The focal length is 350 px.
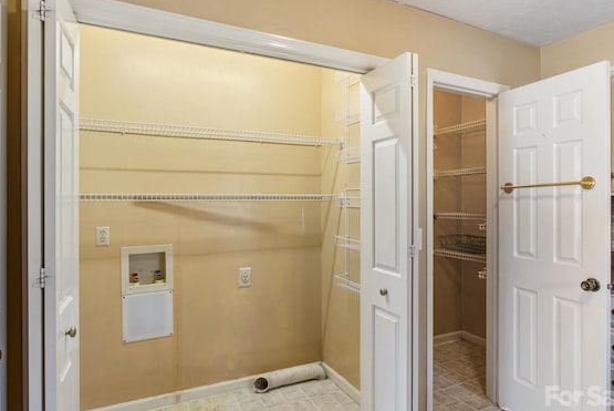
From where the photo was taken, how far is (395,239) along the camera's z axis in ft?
5.81

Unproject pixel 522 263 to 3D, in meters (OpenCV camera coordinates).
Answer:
(1.38, 0.37, 2.27)

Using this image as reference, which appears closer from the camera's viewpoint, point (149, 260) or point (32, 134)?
point (32, 134)

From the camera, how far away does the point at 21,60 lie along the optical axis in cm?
127

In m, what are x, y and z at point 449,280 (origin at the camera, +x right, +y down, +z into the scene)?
(1.50, 0.79, 3.71)

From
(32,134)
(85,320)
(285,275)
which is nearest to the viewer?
(32,134)

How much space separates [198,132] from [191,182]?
364 mm

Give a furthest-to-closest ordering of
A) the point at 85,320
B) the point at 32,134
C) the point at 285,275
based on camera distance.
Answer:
1. the point at 285,275
2. the point at 85,320
3. the point at 32,134

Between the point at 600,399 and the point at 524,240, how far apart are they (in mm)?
906

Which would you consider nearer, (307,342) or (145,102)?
(145,102)

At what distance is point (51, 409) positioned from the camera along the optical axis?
1076mm

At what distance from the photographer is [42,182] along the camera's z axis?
42.6 inches

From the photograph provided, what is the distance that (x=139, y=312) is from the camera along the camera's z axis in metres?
2.40

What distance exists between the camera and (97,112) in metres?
2.31

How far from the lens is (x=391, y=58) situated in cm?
204

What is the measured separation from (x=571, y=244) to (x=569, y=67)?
137 cm

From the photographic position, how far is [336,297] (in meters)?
2.77

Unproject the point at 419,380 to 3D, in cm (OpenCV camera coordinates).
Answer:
(69, 106, 213)

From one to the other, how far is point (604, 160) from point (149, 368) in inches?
120

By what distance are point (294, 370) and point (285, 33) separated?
7.86 feet

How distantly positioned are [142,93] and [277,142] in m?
1.00

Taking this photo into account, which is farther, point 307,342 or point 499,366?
point 307,342

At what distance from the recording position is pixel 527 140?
7.39ft
